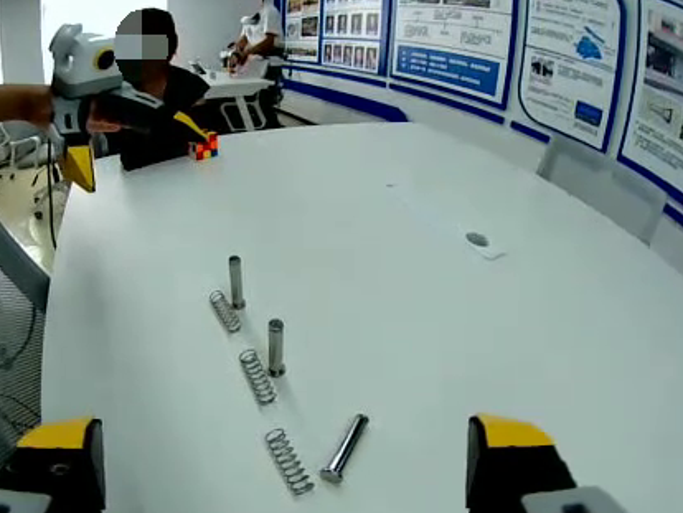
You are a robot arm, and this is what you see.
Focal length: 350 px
1. What is the distance between the camera and the spring at pixel [289, 461]? Give it in inches. Tell me briefly.
Depth: 8.6 inches.
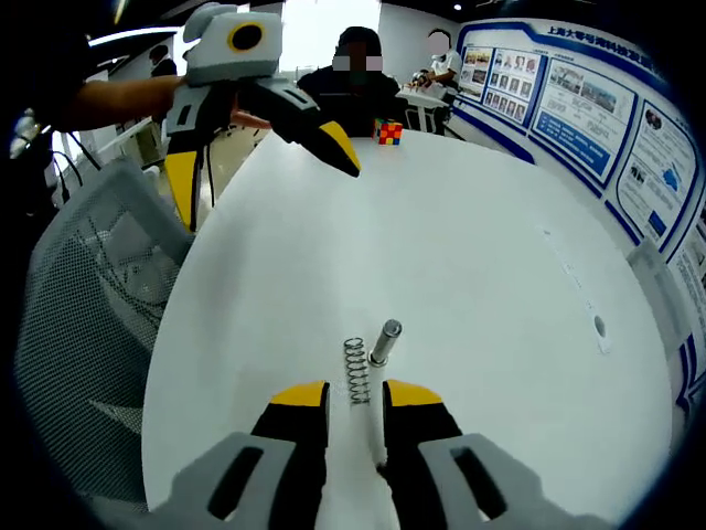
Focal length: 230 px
2. What is the distance between the camera and the pin at pixel [385, 340]? Give it in inches. Tell me briefly.
Depth: 5.5 inches.
